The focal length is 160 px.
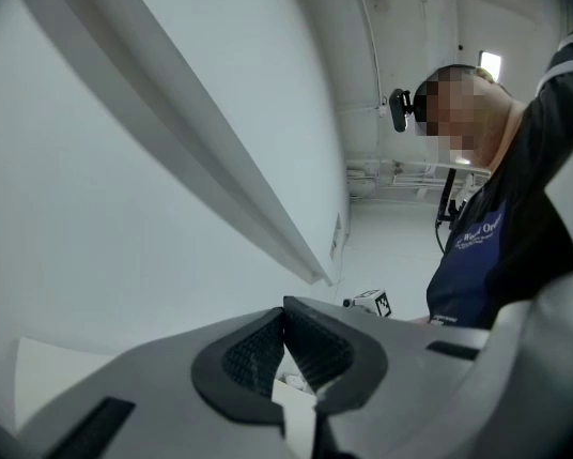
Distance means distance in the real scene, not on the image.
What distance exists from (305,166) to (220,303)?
805mm

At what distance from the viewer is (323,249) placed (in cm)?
143.3

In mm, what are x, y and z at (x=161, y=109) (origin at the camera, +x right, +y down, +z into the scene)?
(-357, -339, 316)

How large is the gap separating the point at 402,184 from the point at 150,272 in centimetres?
300.5

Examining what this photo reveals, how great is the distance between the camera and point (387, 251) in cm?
231.7

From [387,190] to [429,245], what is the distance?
47.84 inches

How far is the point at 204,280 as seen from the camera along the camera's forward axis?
1.817 ft

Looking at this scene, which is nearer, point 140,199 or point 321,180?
point 140,199

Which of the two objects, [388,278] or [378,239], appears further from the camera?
[378,239]

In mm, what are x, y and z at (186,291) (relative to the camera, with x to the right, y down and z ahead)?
(-341, 219, 485)

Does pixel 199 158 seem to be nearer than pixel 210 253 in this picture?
Yes

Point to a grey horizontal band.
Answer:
[203,143]

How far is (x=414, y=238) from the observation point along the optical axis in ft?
7.350

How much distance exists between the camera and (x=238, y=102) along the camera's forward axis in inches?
14.63

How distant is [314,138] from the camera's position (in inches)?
37.40

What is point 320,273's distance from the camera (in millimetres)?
1763

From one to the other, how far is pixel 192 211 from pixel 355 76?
1.892 m

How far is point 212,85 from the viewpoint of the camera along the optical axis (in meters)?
0.282
